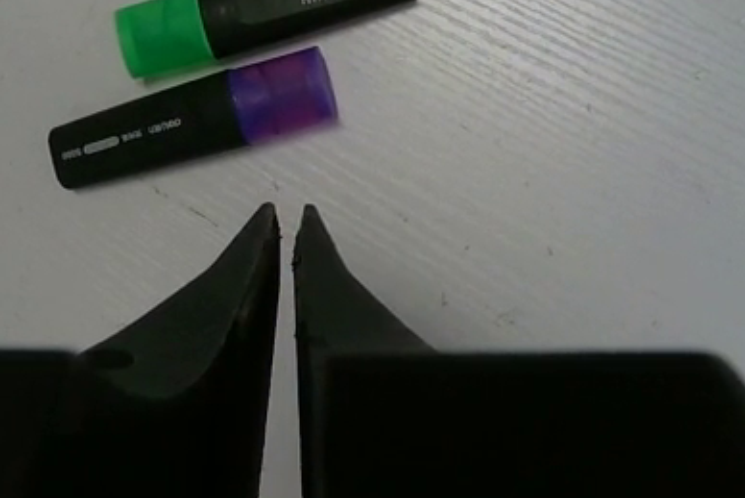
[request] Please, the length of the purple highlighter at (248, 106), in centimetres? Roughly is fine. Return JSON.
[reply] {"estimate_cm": 11}
